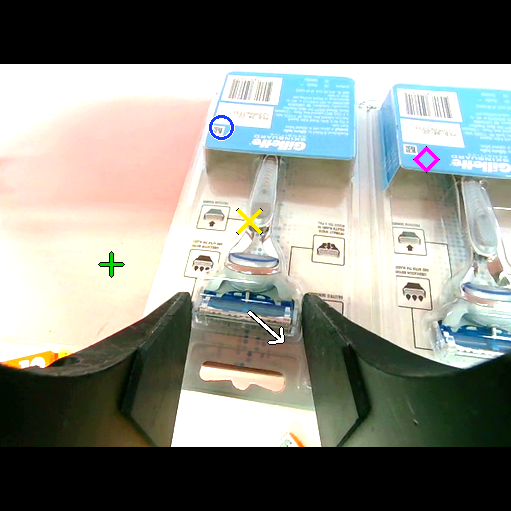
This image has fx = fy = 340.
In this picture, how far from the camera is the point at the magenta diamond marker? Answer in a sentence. In camera coordinates, the point at the magenta diamond marker has a depth of 6.9 inches.
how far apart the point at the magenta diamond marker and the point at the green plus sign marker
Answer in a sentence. Measured point to point, the point at the magenta diamond marker and the point at the green plus sign marker are 6.7 inches apart.
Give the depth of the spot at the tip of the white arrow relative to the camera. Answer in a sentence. The camera sees the spot at the tip of the white arrow at a depth of 5.8 inches.
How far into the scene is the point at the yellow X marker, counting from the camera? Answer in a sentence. The z-distance from the camera to the point at the yellow X marker is 6.4 inches.
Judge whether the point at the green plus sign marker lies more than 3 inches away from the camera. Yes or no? Yes.
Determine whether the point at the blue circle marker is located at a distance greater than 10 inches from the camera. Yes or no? No.
